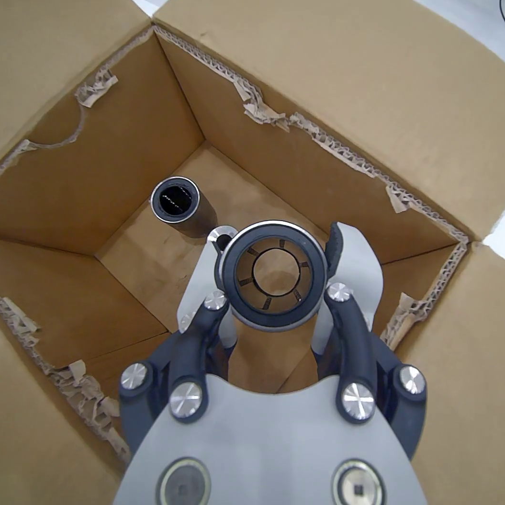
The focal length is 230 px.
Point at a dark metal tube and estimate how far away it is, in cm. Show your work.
Position in the image: (176, 200)
Endpoints: (168, 224), (200, 192)
Size in the image = √((200 − 168)² + (224 − 192)²) = 45 px
Physical size ≈ 4.5 cm
Distance from the camera = focal length × physical size ÷ size in the image = 230 × 4.5 ÷ 45 = 23.0 cm
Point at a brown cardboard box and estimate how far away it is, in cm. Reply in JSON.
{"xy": [369, 116], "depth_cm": 14.6}
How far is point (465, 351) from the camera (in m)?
0.120
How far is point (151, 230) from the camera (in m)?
0.293
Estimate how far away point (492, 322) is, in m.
0.123
